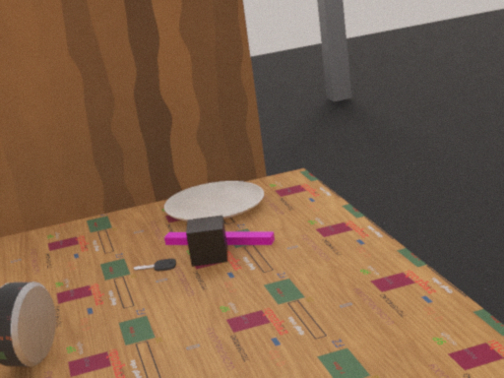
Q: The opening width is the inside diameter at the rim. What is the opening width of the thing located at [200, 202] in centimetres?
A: 14.2 cm
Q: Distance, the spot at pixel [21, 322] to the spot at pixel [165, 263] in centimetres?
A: 25.4 cm
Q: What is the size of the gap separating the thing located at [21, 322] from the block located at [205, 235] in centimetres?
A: 19.4 cm
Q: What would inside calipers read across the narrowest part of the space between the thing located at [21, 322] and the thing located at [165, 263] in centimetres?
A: 16.3 cm
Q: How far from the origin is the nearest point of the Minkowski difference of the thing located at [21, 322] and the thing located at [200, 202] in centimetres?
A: 29.5 cm
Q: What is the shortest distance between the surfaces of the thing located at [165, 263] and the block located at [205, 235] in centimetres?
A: 2.0 cm
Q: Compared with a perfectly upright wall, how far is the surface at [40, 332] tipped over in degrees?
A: 0 degrees
